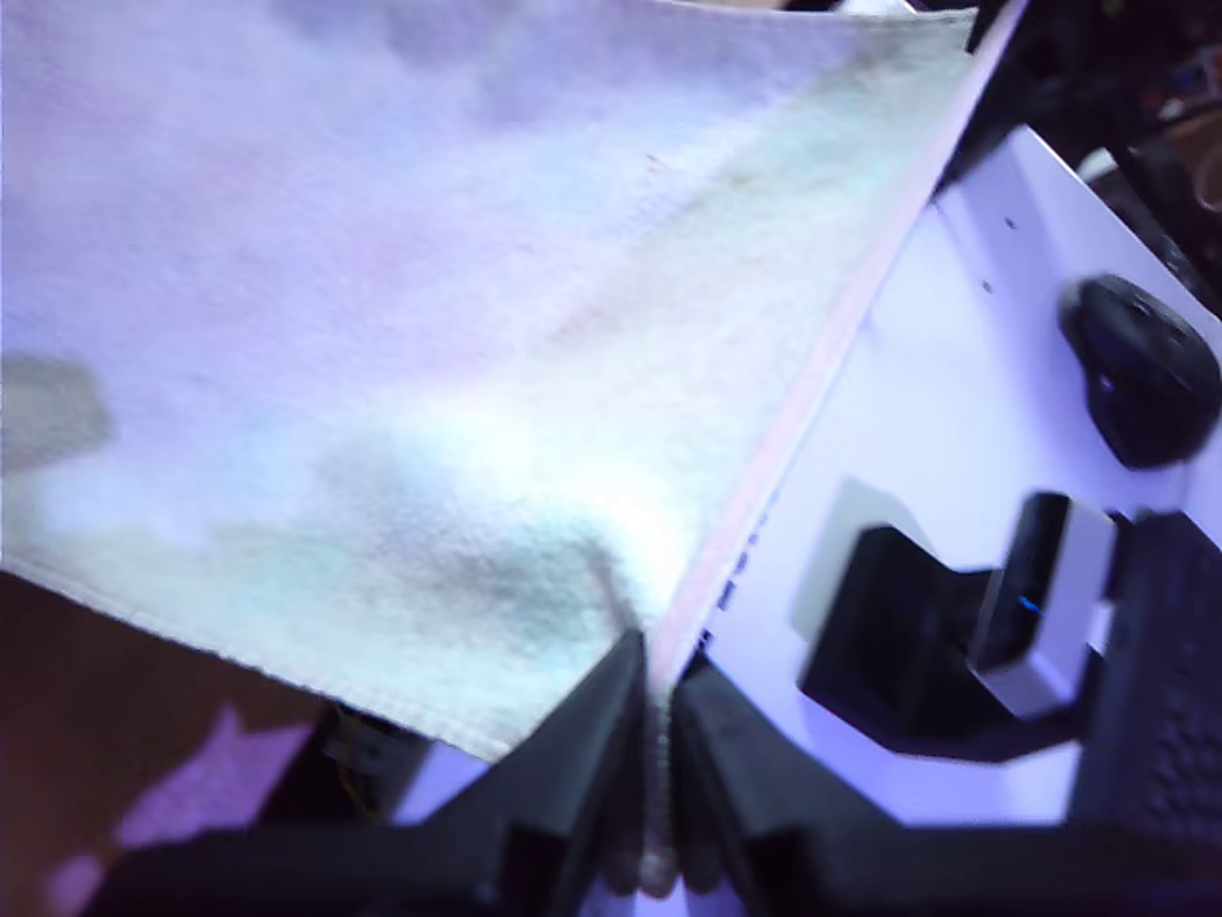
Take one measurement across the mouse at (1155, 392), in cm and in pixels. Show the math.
True span ≈ 11.4 cm
Edge pixels: (1118, 277), (1178, 461)
Span in the image = √((1178 - 1118)² + (461 - 277)²) = 194 px
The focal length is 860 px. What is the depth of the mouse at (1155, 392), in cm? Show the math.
Depth = focal length · true span / span in the image = 860 · 11.4 / 194 = 50.5 cm
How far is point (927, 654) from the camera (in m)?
0.371
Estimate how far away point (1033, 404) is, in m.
0.480
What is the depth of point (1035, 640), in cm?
27.5
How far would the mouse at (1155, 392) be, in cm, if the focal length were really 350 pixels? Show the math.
Depth = focal length · true span / span in the image = 350 · 11.4 / 194 = 20.6 cm
